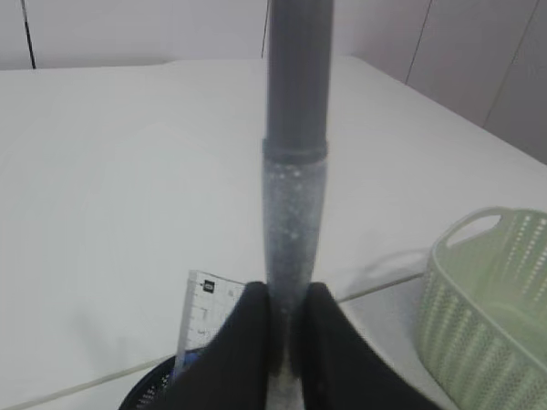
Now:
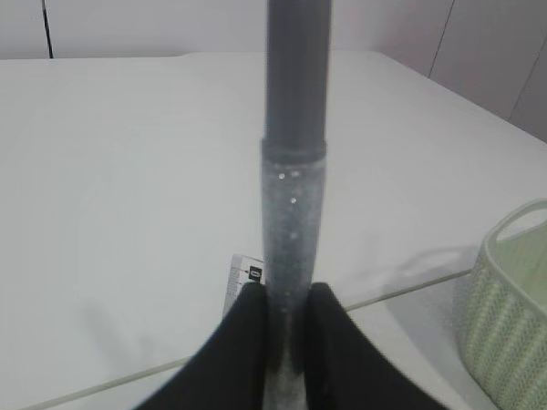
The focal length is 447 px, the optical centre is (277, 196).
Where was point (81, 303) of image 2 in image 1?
[63, 309]
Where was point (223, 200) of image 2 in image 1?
[201, 208]
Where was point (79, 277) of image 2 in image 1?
[61, 284]
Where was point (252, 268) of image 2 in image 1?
[206, 281]
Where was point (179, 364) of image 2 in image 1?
[153, 365]
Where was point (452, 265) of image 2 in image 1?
[415, 266]
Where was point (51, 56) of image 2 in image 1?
[33, 67]
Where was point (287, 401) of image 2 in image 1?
moved
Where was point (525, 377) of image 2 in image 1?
[468, 370]
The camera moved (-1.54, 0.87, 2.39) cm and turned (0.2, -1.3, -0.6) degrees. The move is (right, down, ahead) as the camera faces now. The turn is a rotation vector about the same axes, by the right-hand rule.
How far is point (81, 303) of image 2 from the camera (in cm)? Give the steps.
Same point in image 1: (63, 309)
Lens distortion: small
With the camera's turn undone = (63, 309) rotated by (-0.2, 1.3, 0.6) degrees = (74, 307)
Shift in x = 74 - 81 = -7 px, too small to triangulate
Depth by eye ≈ 31.4 cm
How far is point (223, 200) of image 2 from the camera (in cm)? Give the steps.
Same point in image 1: (201, 208)
Lens distortion: small
With the camera's turn undone = (201, 208) rotated by (-0.2, 1.3, 0.6) degrees = (211, 209)
Shift in x = 211 - 223 = -12 px
Pixels from centre = 211 - 277 = -66 px
Depth = (focal length * move right - pixels from centre * move ahead) / shift = (447 * (-1.54) - (-66) * 2.39) / (-12) = (-688.38 - (-157.74)) / (-12) = -530.64 / (-12) = 44.2 cm
